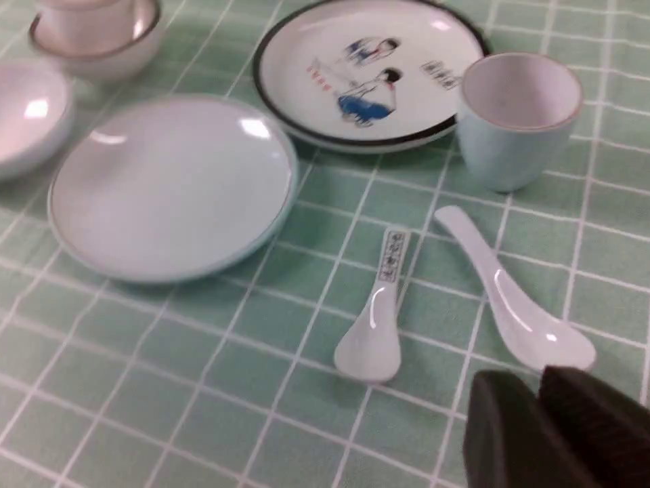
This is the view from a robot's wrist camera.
Comparing point [46, 151] and point [627, 429], the smaller distance from the camera belongs to point [627, 429].
The camera sees point [445, 256] at a depth of 41.7 cm.
The straight-line distance between point [543, 417] and point [315, 257] is 33.0 cm.
The distance from the camera to point [315, 257] is 42.2 cm.
Seen from the camera, point [355, 348] lies at a depth of 36.5 cm.
